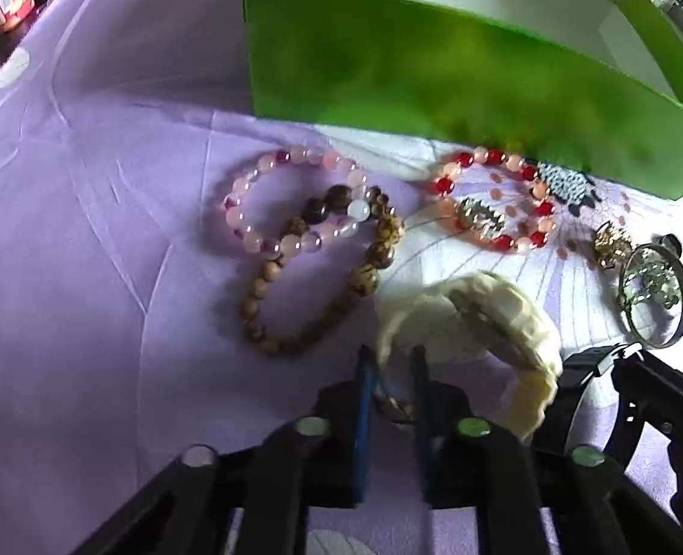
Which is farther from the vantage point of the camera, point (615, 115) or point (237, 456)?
point (615, 115)

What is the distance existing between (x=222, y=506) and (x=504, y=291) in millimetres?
96

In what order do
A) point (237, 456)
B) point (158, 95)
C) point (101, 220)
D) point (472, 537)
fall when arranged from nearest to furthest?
point (237, 456) → point (472, 537) → point (101, 220) → point (158, 95)

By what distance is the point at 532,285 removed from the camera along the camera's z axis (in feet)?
0.492

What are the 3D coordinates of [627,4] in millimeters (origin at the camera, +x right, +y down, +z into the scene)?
(243, -242, 183)

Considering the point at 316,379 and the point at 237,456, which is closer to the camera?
the point at 237,456

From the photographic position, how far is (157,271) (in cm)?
13.6

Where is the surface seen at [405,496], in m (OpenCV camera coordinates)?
(0.021, 0.082, 0.119)

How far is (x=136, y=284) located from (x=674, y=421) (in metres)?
0.219

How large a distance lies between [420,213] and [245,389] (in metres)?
0.100

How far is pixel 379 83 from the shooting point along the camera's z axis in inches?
5.24

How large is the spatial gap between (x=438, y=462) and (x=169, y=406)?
0.324 ft

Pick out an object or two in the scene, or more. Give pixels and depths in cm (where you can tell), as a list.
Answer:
- box (451, 72): 12.2 cm
- cream watch (487, 313): 10.7 cm
- purple flowered cloth (58, 241)

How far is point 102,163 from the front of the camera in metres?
0.146

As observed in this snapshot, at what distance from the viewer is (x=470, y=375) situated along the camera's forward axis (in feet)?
0.443

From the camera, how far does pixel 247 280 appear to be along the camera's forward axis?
5.46 inches

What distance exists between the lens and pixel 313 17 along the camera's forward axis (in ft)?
0.340

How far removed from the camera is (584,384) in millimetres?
111
